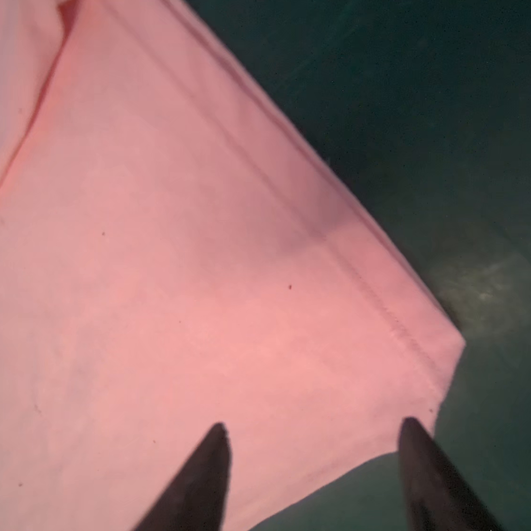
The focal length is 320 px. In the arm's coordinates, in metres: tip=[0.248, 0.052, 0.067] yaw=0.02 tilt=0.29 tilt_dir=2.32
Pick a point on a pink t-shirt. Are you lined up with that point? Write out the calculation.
Pink t-shirt: at (124, 273)
Spot straight below the gripper: (326, 349)
Gap right in the image ≈ -0.101 m
Gap up in the image ≈ 0.029 m
Image right, in the arm's axes = (cos(yaw), sin(yaw)) = (cos(0.02), sin(0.02)) = (1.000, 0.020)
Image up, in the arm's axes = (-sin(yaw), cos(yaw)) = (-0.020, 1.000)
Move = gap right × image right + gap up × image up = -0.101 × (1.000, 0.020) + 0.029 × (-0.020, 1.000) = (-0.102, 0.027) m
Target = tip + move = (0.248, 0.052) + (-0.102, 0.027) = (0.146, 0.079) m
Length of the move = √((-0.102)² + 0.027²) = 0.106 m
Lined up (within 0.02 m)? 0.106 ≥ 0.02, so no
